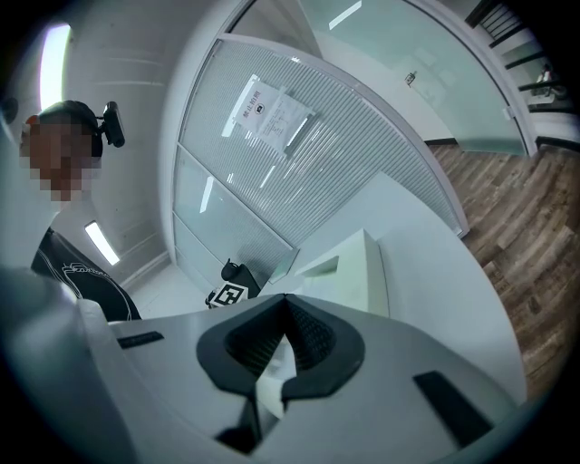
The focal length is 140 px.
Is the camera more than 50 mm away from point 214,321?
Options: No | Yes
Yes
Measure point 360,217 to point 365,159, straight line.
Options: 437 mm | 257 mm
437 mm
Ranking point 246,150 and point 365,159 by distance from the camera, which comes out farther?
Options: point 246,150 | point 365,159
point 246,150
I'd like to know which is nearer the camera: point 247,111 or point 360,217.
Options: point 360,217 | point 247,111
point 360,217
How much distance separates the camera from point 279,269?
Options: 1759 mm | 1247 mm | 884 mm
884 mm
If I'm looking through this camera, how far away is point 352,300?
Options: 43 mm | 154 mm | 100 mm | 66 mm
154 mm
